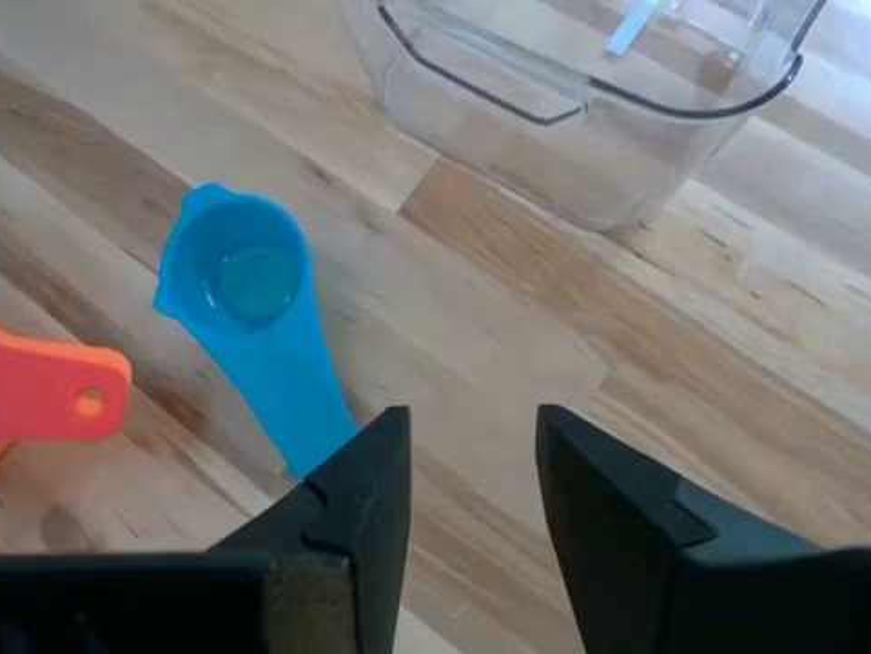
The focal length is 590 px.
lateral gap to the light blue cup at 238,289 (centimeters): 9.2 left
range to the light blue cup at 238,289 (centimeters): 25.8
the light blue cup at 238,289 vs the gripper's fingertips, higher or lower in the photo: higher
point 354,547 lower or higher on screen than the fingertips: lower
